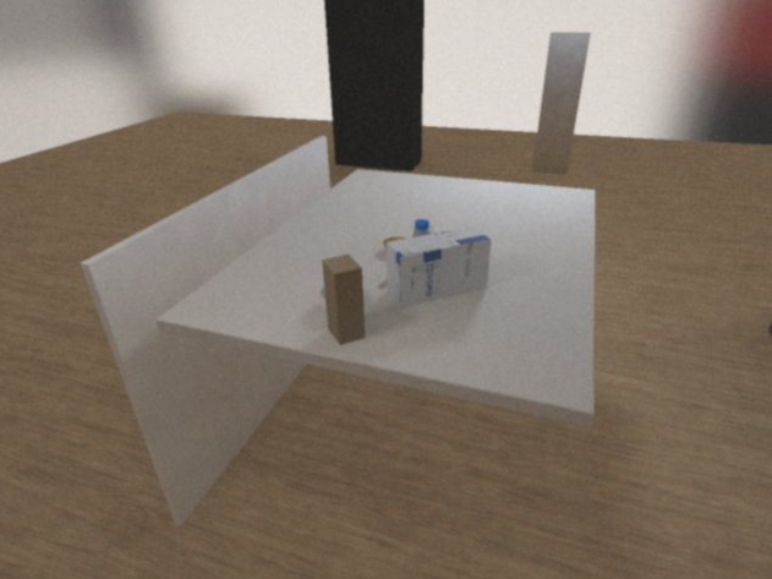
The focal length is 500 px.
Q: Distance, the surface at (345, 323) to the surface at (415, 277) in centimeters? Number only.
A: 18
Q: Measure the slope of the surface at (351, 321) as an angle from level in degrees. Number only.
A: 90
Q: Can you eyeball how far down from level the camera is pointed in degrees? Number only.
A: 30
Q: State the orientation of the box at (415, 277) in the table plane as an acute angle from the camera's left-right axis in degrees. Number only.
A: 22
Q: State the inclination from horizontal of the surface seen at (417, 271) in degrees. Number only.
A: 90
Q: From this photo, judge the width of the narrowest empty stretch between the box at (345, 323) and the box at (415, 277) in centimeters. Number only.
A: 10
